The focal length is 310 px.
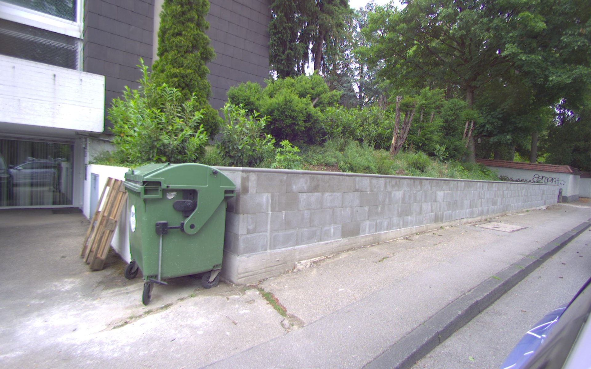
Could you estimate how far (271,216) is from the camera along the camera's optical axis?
4.08 meters

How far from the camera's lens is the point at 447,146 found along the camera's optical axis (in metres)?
13.7

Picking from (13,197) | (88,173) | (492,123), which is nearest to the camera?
(88,173)

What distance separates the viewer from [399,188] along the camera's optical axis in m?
6.19

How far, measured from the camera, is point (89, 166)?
7.58 m

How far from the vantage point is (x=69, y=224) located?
22.1 feet

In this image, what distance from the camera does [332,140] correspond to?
843 centimetres

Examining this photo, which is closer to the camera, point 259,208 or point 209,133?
point 259,208

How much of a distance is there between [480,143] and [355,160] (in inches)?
739

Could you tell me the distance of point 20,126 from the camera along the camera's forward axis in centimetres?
704

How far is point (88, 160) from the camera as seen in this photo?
767 cm

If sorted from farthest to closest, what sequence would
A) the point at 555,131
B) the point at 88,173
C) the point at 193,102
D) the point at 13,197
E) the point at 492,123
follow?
the point at 555,131 → the point at 492,123 → the point at 13,197 → the point at 88,173 → the point at 193,102

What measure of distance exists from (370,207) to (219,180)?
3.11 meters

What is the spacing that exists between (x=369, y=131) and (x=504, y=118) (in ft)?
37.4

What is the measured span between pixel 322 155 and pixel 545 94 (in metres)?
15.3

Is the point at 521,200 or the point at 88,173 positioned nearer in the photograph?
the point at 88,173

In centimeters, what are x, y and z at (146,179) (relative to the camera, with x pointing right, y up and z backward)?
(-144, 1, -303)

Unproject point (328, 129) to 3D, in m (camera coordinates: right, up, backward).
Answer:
(1.20, 1.60, -9.92)

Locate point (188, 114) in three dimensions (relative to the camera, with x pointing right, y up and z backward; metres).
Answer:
(-1.76, 1.09, -5.24)

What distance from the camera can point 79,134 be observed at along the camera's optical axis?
8294mm

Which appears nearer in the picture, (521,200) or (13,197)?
(13,197)

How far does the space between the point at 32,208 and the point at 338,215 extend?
29.0ft

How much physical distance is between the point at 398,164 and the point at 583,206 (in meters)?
13.3
